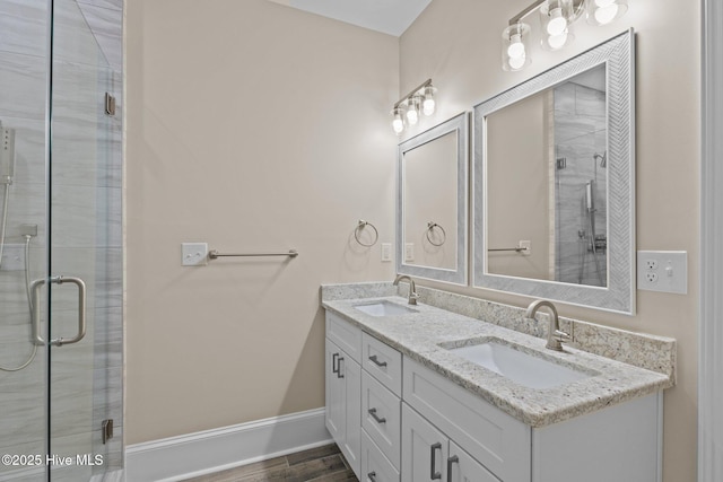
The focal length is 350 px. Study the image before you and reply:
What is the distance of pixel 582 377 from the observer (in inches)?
40.1

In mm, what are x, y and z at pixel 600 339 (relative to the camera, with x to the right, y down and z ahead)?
(768, 316, 1112)

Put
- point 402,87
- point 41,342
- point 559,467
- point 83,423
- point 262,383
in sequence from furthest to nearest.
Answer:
1. point 402,87
2. point 262,383
3. point 83,423
4. point 41,342
5. point 559,467

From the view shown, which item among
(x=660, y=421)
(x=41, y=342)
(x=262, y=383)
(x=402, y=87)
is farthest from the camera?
(x=402, y=87)

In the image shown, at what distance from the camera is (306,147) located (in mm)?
2119

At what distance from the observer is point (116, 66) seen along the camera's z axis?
1.72m

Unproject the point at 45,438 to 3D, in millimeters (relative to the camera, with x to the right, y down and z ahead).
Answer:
(-1123, 703, 1230)

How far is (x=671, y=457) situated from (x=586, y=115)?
107 centimetres

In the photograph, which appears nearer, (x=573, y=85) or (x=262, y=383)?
(x=573, y=85)

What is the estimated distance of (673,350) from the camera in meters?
0.96

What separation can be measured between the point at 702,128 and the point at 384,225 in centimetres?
163

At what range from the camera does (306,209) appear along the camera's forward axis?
2115 millimetres

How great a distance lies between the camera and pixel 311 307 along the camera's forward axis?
6.98ft

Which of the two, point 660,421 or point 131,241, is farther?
point 131,241

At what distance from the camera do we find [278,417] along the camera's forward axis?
2.03 meters

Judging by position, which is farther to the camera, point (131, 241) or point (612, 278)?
point (131, 241)

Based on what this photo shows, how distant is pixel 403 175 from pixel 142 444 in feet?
6.92

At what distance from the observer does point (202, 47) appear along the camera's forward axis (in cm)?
189

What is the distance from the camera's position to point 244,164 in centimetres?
197

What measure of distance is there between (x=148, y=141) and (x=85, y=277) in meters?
0.74

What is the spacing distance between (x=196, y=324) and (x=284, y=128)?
1224mm

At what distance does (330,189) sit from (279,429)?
1.47 meters

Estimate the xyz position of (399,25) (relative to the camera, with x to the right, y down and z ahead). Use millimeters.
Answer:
(247, -1409, 2260)
